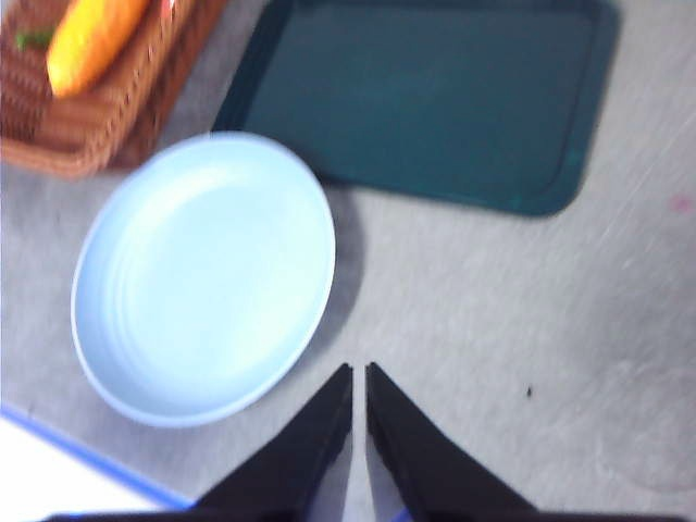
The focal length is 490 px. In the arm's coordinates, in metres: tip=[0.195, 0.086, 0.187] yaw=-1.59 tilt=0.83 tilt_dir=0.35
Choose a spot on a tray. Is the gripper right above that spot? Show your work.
Tray: pixel (435, 98)
Spot straight below the gripper: (464, 423)
Error right in the image ≈ -0.002 m
Error up in the image ≈ 0.206 m
Image right, in the arm's axes = (cos(yaw), sin(yaw)) = (cos(-1.59), sin(-1.59)) = (-0.019, -1.000)
Image up, in the arm's axes = (-sin(yaw), cos(yaw)) = (1.000, -0.019)
Move = error right × image right + error up × image up = -0.002 × (-0.019, -1.000) + 0.206 × (1.000, -0.019) = (0.206, -0.002) m
Target = tip + move = (0.195, 0.086) + (0.206, -0.002) = (0.401, 0.084) m
Distance to move = √(0.206² + (-0.002)²) = 0.206 m
Lined up (within 0.02 m)? 0.206 ≥ 0.02, so no
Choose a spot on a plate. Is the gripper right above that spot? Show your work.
Plate: pixel (201, 277)
Spot straight below the gripper: (464, 423)
Error right in the image ≈ -0.175 m
Error up in the image ≈ 0.099 m
Image right, in the arm's axes = (cos(yaw), sin(yaw)) = (cos(-1.59), sin(-1.59)) = (-0.019, -1.000)
Image up, in the arm's axes = (-sin(yaw), cos(yaw)) = (1.000, -0.019)
Move = error right × image right + error up × image up = -0.175 × (-0.019, -1.000) + 0.099 × (1.000, -0.019) = (0.102, 0.173) m
Target = tip + move = (0.195, 0.086) + (0.102, 0.173) = (0.297, 0.259) m
Distance to move = √(0.102² + 0.173²) = 0.201 m
Lined up (within 0.02 m)? 0.201 ≥ 0.02, so no
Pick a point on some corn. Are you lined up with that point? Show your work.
Corn: pixel (92, 37)
Spot straight below the gripper: (464, 423)
Error right in the image ≈ -0.264 m
Error up in the image ≈ 0.294 m
Image right, in the arm's axes = (cos(yaw), sin(yaw)) = (cos(-1.59), sin(-1.59)) = (-0.019, -1.000)
Image up, in the arm's axes = (-sin(yaw), cos(yaw)) = (1.000, -0.019)
Move = error right × image right + error up × image up = -0.264 × (-0.019, -1.000) + 0.294 × (1.000, -0.019) = (0.299, 0.258) m
Target = tip + move = (0.195, 0.086) + (0.299, 0.258) = (0.494, 0.344) m
Distance to move = √(0.299² + 0.258²) = 0.395 m
Lined up (within 0.02 m)? 0.395 ≥ 0.02, so no
